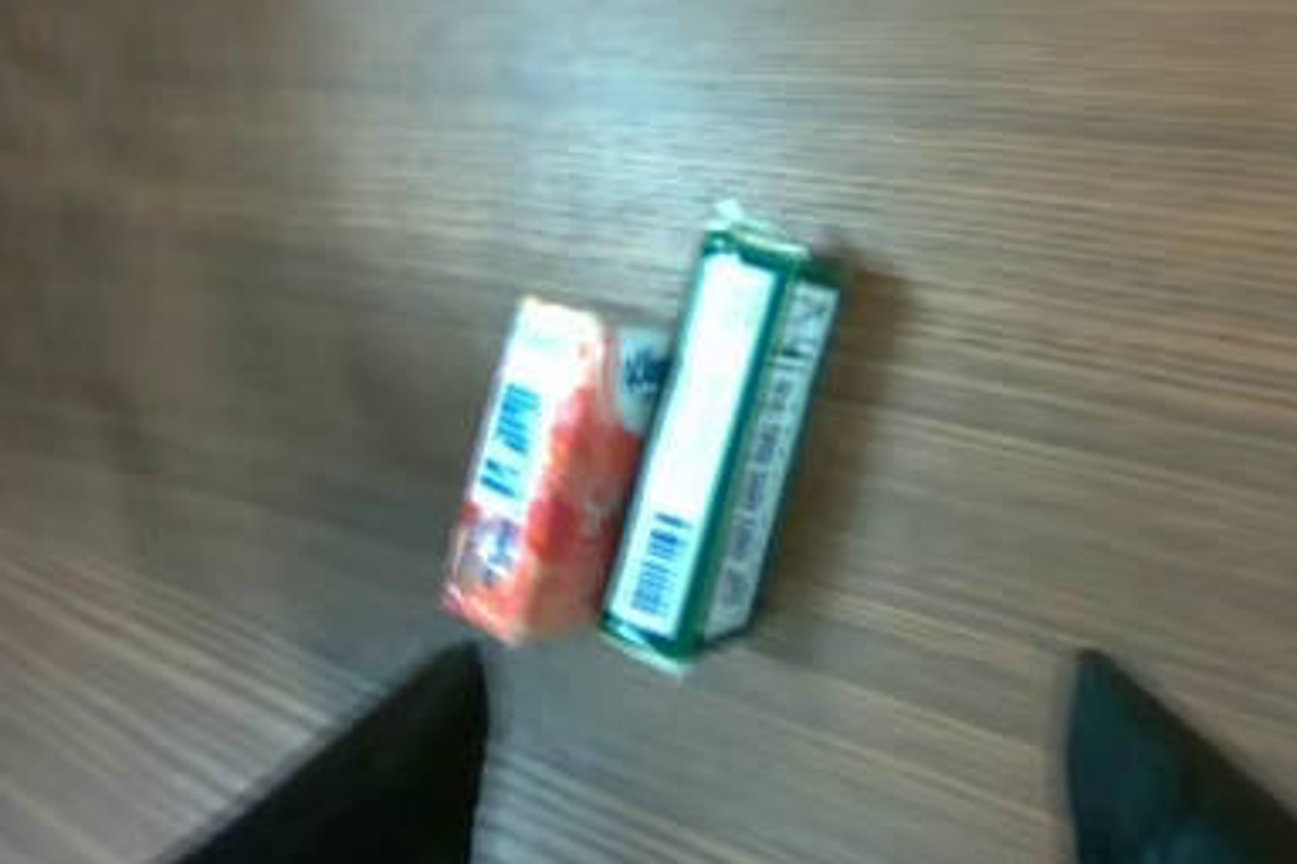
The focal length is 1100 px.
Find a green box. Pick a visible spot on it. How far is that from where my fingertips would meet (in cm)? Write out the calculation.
Where the fingertips would meet: at (772, 698), depth ≈ 9.5 cm
Green box: at (760, 313), depth ≈ 23.8 cm
Ahead = object depth - fingertip depth = 23.8 - 9.5 = 14.3 cm
Right of the fingertips ≈ -0.3 cm
Down from the fingertips ≈ -3.1 cm
Straight-line distance = sqrt(ahead^2 + right^2 + down^2) = sqrt(14.3^2 + (-0.3)^2 + (-3.1)^2) = 14.6 cm
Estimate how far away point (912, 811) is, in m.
0.246
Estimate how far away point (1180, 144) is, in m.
0.236
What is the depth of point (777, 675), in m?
0.263
